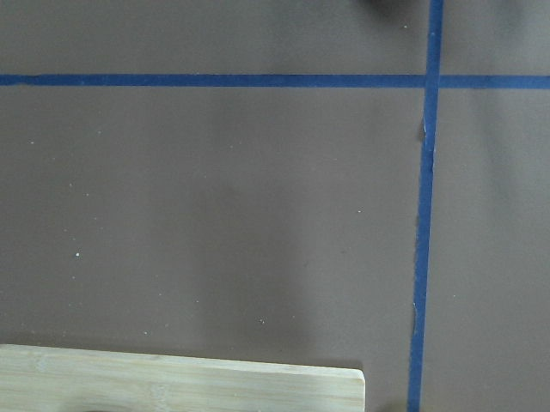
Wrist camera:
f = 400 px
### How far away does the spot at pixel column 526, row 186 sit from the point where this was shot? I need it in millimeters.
about 309 millimeters

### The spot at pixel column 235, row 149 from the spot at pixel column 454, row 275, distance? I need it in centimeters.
about 20.6 centimeters

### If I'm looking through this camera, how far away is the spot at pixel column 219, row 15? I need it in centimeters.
about 32.5 centimeters

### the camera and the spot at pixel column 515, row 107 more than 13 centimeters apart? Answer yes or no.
yes

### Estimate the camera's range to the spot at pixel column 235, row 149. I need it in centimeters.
about 33.2 centimeters

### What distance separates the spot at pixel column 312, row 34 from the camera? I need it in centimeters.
about 31.8 centimeters

